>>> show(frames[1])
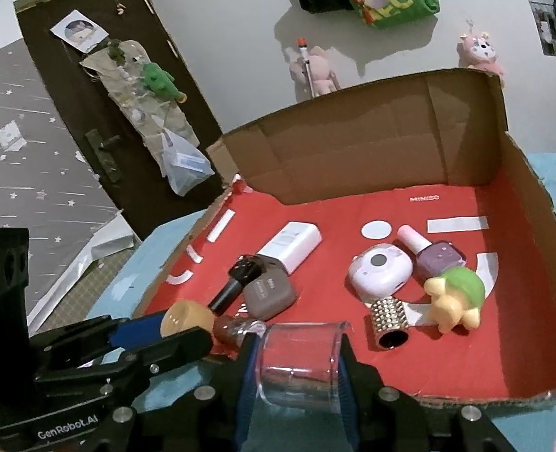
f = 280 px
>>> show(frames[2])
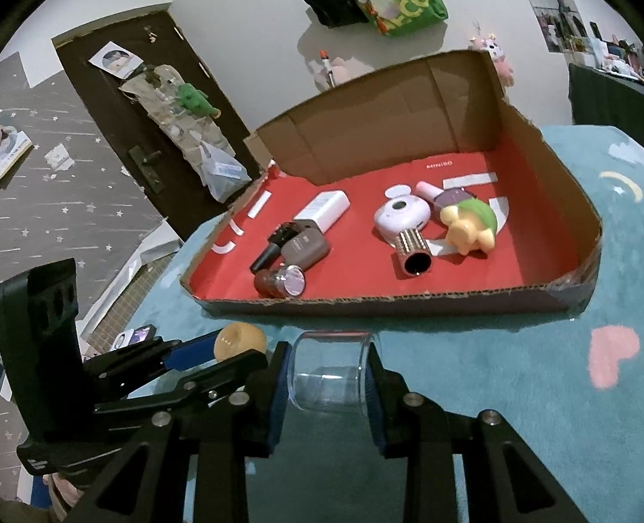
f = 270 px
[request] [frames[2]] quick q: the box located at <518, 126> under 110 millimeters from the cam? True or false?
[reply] False
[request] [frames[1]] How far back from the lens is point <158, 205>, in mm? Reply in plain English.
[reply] It's roughly 1190 millimeters from the lens.
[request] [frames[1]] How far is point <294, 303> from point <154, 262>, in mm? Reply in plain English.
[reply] About 352 millimeters, straight-line.
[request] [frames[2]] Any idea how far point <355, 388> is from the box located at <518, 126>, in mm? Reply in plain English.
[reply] 256 millimeters or so.
